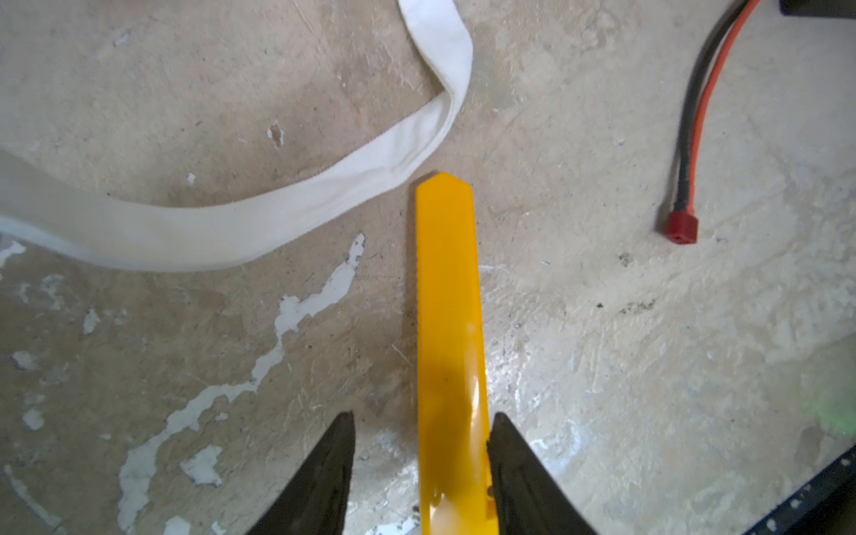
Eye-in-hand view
<question>Fingertips to the yellow art knife seen at [449, 347]: how far?</question>
<answer>1 in</answer>
